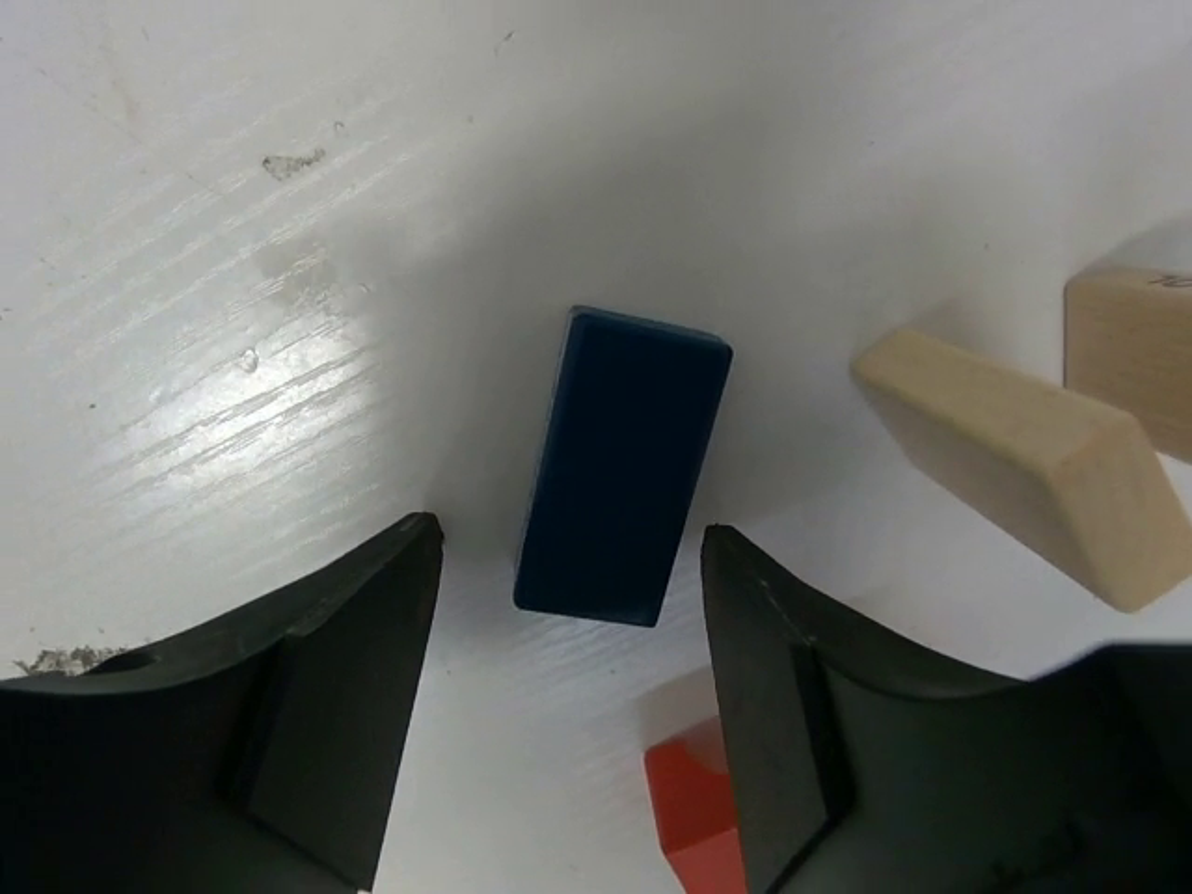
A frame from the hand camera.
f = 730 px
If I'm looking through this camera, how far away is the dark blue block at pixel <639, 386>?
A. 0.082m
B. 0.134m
B
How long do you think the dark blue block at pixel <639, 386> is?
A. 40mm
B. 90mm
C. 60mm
C
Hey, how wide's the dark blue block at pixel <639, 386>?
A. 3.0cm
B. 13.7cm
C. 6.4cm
A
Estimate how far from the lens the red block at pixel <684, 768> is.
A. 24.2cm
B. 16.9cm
B
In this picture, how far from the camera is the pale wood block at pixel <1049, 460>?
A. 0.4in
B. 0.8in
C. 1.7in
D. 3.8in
D
